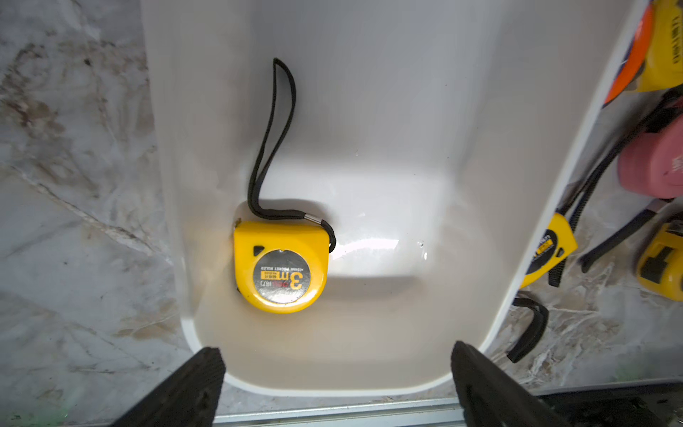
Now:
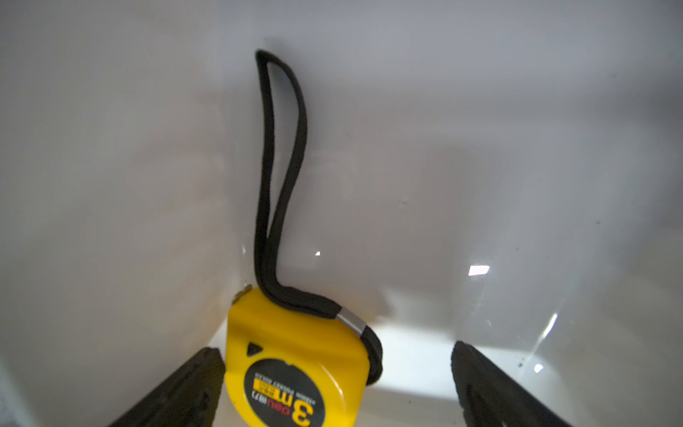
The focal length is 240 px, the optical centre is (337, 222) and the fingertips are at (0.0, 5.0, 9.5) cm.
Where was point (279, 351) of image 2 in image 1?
[275, 245]
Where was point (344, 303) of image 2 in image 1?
[307, 211]
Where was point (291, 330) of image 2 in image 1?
[280, 229]
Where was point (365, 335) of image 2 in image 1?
[323, 223]
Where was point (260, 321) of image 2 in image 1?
[258, 230]
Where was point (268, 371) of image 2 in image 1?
[269, 262]
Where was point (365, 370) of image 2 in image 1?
[327, 242]
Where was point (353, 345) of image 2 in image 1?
[317, 229]
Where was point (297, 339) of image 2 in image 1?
[284, 234]
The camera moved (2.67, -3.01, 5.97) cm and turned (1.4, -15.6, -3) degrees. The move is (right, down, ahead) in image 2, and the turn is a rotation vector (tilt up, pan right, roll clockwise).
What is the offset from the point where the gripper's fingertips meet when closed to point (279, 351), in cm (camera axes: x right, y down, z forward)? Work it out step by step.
In image 1: (275, 245)
Lens distortion: small
With the camera's turn undone = (275, 245) rotated by (-1.4, 15.6, 3) degrees = (340, 249)
Parallax in y = 249 - 351 = -102 px
Pixels from centre = 249 - 222 = 27 px
Depth = (focal length * move down - pixels from centre * move ahead) / parallax = (240 * (-3.01) - 27 * 5.97) / (-102) = (-722.4 - 161.19) / (-102) = -883.59 / (-102) = 8.7 cm
Right of the camera: about -2.1 cm
Down from the camera: about 4.4 cm
Offset = (right, down, depth) - fingertips = (-2.1, 4.4, 8.7) - (0.0, 5.0, 9.5) = (-2.1, -0.6, -0.8) cm
Between the fingers? maybe
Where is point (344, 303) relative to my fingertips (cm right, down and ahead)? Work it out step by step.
In image 1: (307, 211)
Lens distortion: small, but non-square pixels can throw off triangulation
Depth by eye: about 10.5 cm
Right of the camera: about 0.3 cm
Down from the camera: about 3.3 cm
Offset = (right, down, depth) - fingertips = (0.3, 3.3, 10.5) - (0.0, 5.0, 9.5) = (0.3, -1.7, 1.0) cm
Between the fingers? no
